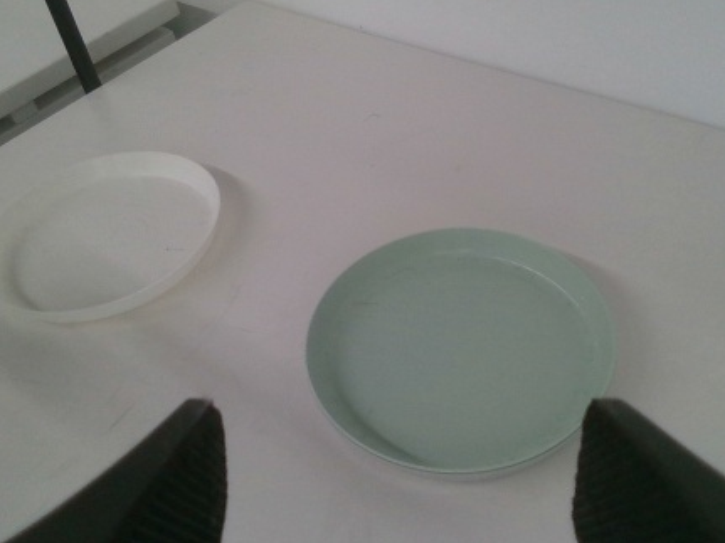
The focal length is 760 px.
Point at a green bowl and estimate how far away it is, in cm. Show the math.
Pixel: (461, 348)
Edge pixels: (306, 351), (613, 351)
Span in the image = 613 - 306 = 307 px
Real span ~ 18.4 cm
Distance from the camera = focal length * real span / span in the image = 760 * 18.4 / 307 = 45.6 cm
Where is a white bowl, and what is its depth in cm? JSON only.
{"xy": [103, 234], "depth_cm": 61.4}
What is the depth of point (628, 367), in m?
0.45
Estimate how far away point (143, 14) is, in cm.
90.4
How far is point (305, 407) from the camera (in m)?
0.46
